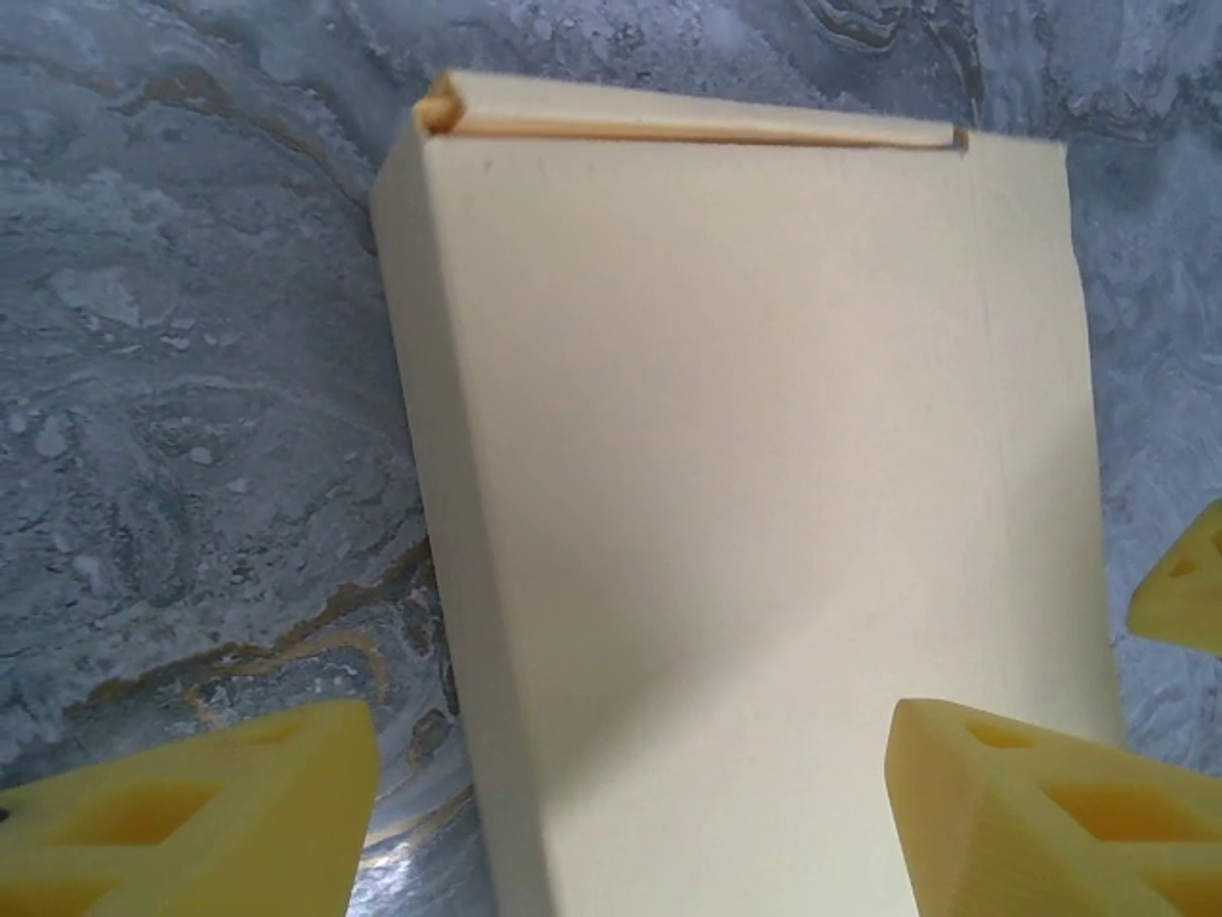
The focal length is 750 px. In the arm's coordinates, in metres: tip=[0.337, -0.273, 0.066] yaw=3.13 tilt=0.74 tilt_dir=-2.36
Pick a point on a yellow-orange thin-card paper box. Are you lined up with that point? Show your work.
Yellow-orange thin-card paper box: at (745, 363)
Going straight down, the gripper lands at: (585, 719)
Gap right in the image ≈ 0.026 m
Gap up in the image ≈ 0.051 m
Image right, in the arm's axes = (cos(yaw), sin(yaw)) = (cos(3.13), sin(3.13)) = (-1.000, 0.012)
Image up, in the arm's axes = (-sin(yaw), cos(yaw)) = (-0.012, -1.000)
Move = gap right * image right + gap up * image up = 0.026 * (-1.000, 0.012) + 0.051 * (-0.012, -1.000) = (-0.027, -0.051) m
Goal = tip + move = (0.337, -0.273) + (-0.027, -0.051) = (0.310, -0.324) m
Distance to move = sqrt((-0.027)^2 + (-0.051)^2) = 0.058 m
Lined up (within 0.02 m)? 0.058 >= 0.02, so no
